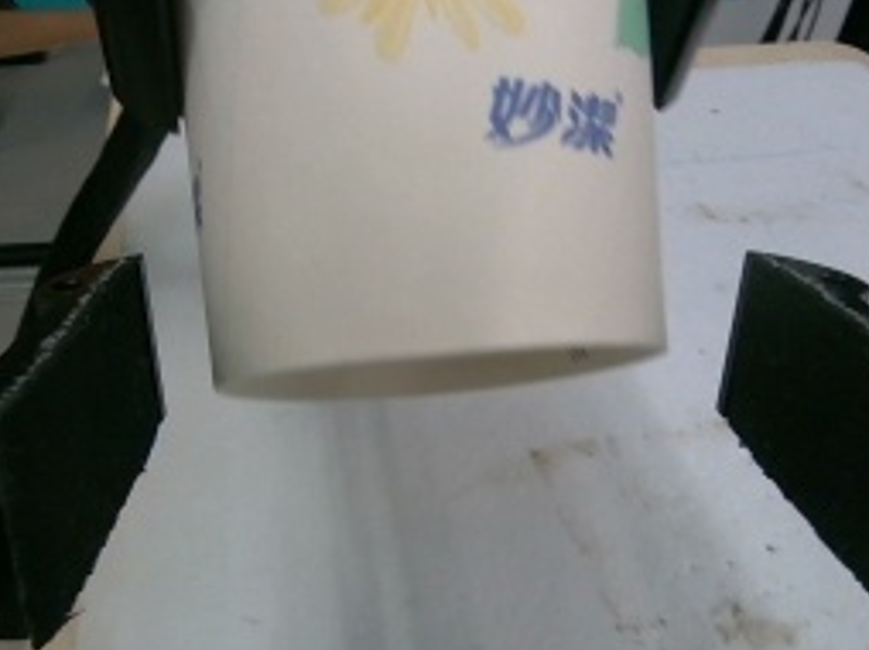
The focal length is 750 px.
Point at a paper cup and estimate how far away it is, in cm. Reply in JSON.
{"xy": [422, 138], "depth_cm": 7.3}
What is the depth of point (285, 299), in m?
0.081
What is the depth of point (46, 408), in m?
0.074
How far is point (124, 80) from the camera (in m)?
0.086
